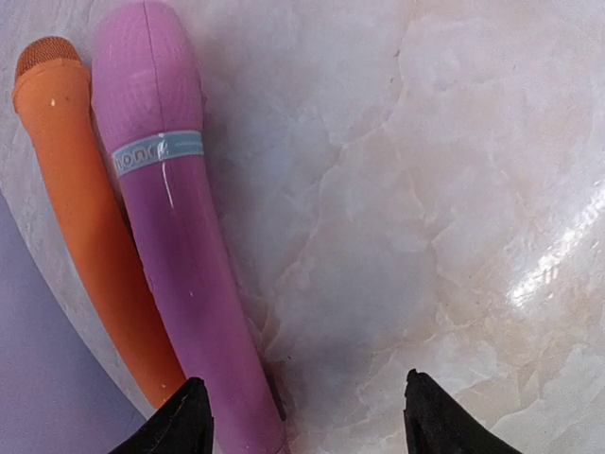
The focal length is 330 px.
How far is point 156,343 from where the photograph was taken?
0.134 meters

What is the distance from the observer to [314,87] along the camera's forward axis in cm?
11.8

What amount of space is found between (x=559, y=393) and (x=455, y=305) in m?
0.068

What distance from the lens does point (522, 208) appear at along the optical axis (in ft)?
0.325

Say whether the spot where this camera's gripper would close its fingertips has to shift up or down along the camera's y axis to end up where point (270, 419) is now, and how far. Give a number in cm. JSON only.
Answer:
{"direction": "down", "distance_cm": 3.3}

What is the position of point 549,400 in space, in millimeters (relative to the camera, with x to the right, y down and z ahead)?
(105, 73, 101)

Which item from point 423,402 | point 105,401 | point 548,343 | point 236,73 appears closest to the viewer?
point 423,402

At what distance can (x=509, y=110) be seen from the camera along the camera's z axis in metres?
0.095

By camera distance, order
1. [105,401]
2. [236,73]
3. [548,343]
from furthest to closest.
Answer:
[105,401] → [236,73] → [548,343]

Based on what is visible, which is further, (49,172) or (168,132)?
(49,172)

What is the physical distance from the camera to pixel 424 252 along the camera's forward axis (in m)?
0.113

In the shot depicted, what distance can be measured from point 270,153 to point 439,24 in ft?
0.268

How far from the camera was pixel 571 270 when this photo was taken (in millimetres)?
94

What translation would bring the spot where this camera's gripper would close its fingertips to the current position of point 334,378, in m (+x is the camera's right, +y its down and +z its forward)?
(0.012, 0.014, 0.039)

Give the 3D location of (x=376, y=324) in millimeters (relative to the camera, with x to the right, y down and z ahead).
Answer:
(28, 38, 124)

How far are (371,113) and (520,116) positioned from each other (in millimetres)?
54

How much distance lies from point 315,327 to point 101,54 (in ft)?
0.463

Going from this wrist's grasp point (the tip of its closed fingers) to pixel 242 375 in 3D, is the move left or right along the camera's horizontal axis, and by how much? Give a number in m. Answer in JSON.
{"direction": "left", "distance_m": 0.026}

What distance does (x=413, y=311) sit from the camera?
0.118 m

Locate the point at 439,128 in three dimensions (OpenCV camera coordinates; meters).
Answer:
(0.047, -0.034, 0.105)

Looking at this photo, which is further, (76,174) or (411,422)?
(76,174)

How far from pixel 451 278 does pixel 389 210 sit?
0.110 ft

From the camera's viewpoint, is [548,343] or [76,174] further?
[76,174]

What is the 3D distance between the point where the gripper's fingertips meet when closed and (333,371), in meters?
0.042

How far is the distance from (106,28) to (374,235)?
13.5 centimetres

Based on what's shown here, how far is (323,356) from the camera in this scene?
134mm

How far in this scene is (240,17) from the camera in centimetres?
12.3
